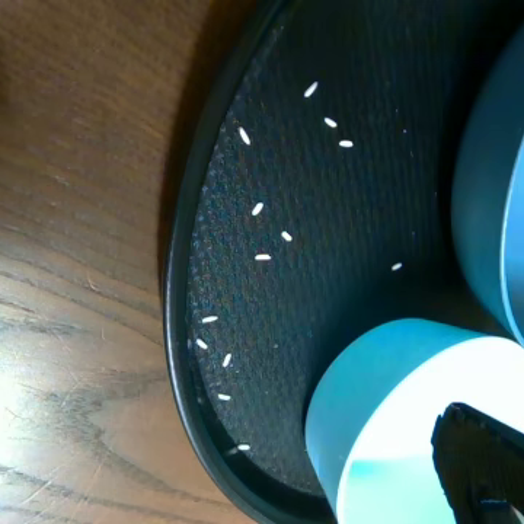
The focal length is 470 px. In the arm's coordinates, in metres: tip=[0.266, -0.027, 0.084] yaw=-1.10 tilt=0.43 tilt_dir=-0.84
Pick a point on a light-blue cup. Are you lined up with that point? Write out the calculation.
Light-blue cup: pixel (421, 364)
Going straight down, the gripper lands at: (108, 271)
Error right in the picture ~ 0.118 m
Error up in the picture ~ -0.042 m
Picture right, in the arm's axes = (cos(yaw), sin(yaw)) = (cos(-1.10), sin(-1.10)) = (0.454, -0.891)
Picture up, in the arm's axes = (-sin(yaw), cos(yaw)) = (0.891, 0.454)
Move = error right * picture right + error up * picture up = 0.118 * (0.454, -0.891) + (-0.042) * (0.891, 0.454) = (0.016, -0.124) m
Target = tip + move = (0.266, -0.027) + (0.016, -0.124) = (0.282, -0.151) m
Distance to move = sqrt(0.016**2 + (-0.124)**2) = 0.125 m
Lined up (within 0.02 m)? 0.125 >= 0.02, so no
